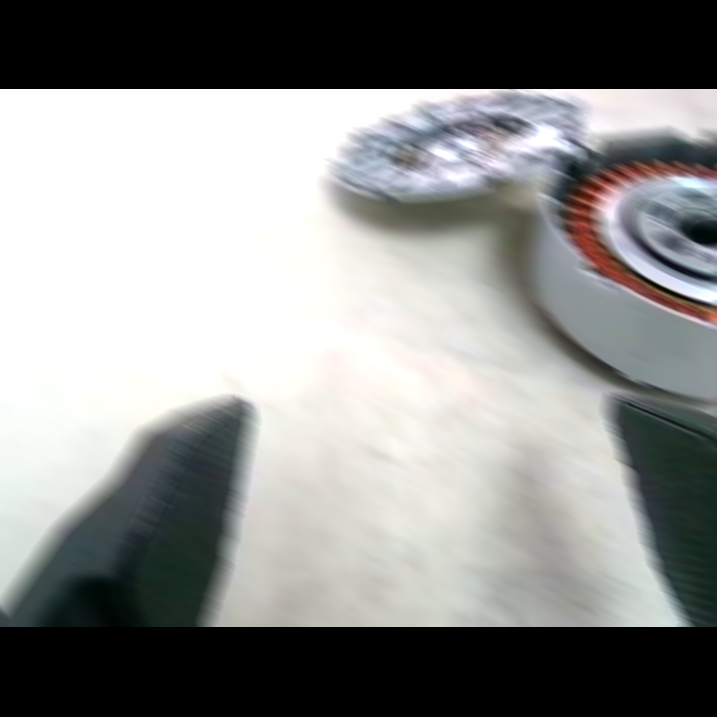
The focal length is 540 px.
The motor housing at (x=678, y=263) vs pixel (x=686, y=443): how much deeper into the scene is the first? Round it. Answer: 4 cm.
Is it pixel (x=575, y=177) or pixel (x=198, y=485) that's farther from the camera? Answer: Pixel (x=575, y=177).
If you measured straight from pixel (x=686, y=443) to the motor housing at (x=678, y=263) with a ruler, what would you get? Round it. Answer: 6 cm.
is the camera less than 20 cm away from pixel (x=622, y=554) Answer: Yep.
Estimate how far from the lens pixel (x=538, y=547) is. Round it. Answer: 10 cm.
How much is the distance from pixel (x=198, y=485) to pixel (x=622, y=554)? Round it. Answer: 7 cm.
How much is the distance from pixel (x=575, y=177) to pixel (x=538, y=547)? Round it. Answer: 10 cm.
